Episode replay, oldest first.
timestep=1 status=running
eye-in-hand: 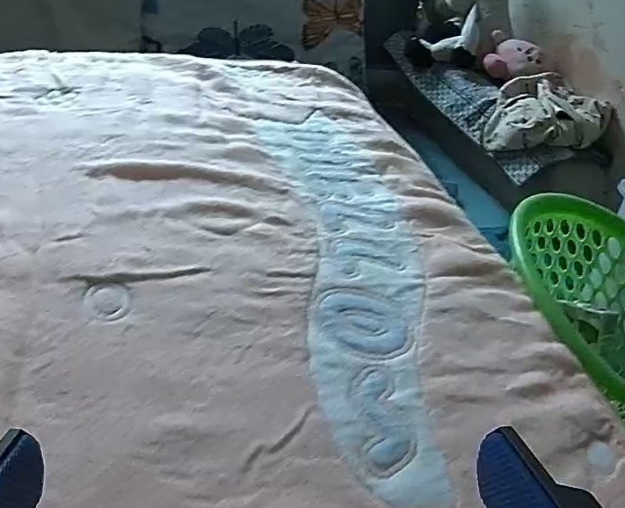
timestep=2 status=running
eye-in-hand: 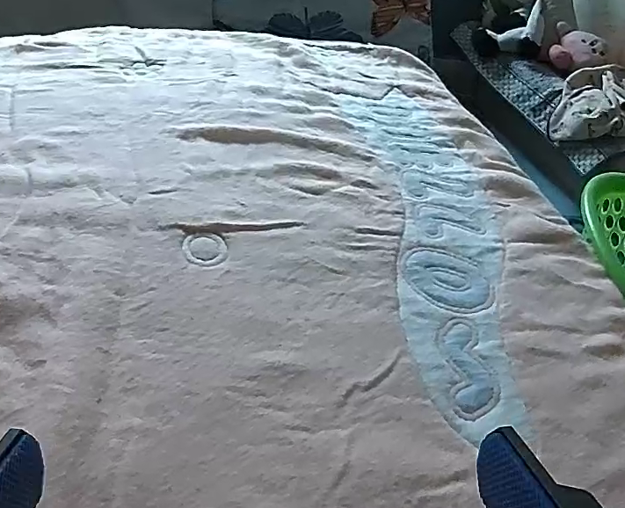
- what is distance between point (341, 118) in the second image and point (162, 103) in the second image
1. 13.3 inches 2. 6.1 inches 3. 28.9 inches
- 2
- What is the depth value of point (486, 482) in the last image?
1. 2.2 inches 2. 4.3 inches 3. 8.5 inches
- 2
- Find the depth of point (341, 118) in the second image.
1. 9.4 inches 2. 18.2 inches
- 2
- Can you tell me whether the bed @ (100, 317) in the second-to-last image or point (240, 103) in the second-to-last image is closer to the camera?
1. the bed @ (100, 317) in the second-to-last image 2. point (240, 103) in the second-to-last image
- 1
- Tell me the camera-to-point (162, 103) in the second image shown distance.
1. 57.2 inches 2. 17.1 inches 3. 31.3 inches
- 2
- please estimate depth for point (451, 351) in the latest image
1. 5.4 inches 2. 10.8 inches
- 2
